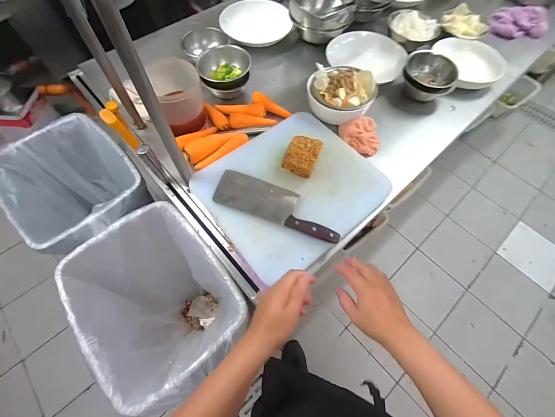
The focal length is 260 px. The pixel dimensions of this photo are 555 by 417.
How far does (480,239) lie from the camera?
1.42 metres

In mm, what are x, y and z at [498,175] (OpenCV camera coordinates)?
(1369, -205, 1620)

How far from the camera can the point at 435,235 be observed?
145.8 cm

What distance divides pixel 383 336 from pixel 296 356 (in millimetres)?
954

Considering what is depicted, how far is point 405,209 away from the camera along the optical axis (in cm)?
150.5

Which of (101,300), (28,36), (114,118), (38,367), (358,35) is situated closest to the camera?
(114,118)

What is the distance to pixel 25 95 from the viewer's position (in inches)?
55.77

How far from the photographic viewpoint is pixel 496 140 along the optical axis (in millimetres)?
1766

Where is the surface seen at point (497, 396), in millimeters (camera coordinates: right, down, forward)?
(958, 818, 1137)

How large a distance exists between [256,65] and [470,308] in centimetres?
148.1

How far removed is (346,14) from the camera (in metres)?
0.88

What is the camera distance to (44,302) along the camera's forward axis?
4.383 ft

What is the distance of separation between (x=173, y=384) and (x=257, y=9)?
114.8cm

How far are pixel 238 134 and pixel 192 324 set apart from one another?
87.5cm

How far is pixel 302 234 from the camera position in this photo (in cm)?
56.1

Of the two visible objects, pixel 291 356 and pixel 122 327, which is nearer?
pixel 122 327

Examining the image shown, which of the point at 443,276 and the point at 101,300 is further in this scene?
the point at 443,276

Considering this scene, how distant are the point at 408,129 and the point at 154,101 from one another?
74.4cm

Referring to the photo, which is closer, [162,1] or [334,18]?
[334,18]

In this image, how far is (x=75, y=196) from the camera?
1.09 metres

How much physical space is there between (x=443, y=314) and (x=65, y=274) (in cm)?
154.1

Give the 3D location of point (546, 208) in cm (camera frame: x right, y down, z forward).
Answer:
(156.9, 0.2, 152.6)

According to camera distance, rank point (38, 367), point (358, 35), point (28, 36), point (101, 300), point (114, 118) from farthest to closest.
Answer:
point (28, 36) → point (38, 367) → point (358, 35) → point (101, 300) → point (114, 118)
